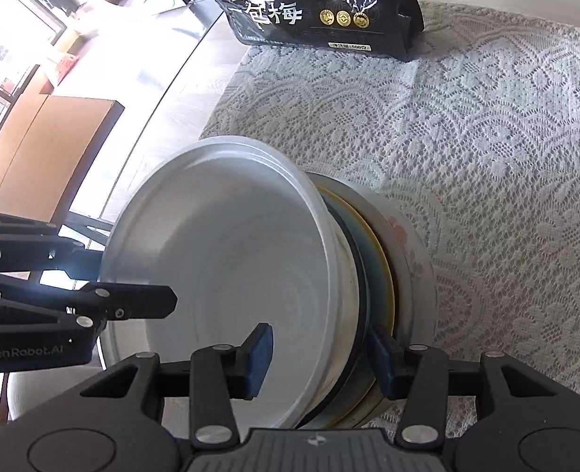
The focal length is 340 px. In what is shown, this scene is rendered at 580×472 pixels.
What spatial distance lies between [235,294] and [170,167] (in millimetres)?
70

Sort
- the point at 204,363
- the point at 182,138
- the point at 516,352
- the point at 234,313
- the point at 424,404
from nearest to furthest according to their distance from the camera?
the point at 424,404 → the point at 204,363 → the point at 234,313 → the point at 516,352 → the point at 182,138

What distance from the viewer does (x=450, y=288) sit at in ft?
0.78

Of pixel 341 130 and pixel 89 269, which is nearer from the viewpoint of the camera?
pixel 89 269

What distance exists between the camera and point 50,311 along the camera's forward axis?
11.2 cm

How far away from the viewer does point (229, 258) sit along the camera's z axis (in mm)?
176

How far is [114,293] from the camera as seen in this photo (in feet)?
0.49

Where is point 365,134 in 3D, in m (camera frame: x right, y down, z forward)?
(0.069, -0.094, 0.308)

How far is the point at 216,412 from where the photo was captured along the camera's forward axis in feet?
0.21

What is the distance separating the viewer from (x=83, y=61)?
75.57 inches

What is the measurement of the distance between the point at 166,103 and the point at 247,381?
1286mm

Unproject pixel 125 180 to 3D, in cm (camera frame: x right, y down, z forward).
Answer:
(-57.8, -19.7, 112.0)

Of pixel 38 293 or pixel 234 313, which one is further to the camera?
pixel 234 313

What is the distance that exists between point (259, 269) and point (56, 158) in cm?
31.7

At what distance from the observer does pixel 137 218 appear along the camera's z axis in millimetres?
165

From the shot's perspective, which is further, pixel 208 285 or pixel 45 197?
pixel 45 197

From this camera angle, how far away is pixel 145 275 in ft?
0.57

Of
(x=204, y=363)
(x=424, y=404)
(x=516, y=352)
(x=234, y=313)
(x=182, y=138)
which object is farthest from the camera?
(x=182, y=138)

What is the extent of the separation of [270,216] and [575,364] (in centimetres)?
23.9

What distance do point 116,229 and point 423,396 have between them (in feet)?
0.51

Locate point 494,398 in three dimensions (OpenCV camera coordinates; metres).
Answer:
(0.044, 0.036, 0.061)

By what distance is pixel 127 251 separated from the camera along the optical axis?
6.58 inches

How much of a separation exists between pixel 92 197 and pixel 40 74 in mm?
1682
